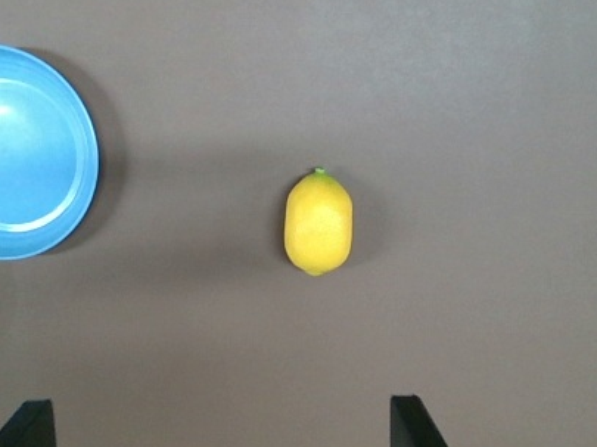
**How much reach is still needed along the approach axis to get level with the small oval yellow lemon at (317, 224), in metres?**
The small oval yellow lemon at (317, 224) is 0.309 m ahead.

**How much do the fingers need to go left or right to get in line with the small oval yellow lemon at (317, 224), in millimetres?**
60 mm to the right or so.

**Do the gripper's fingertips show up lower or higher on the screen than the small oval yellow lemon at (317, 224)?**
In the image, the gripper's fingertips appear lower than the small oval yellow lemon at (317, 224).

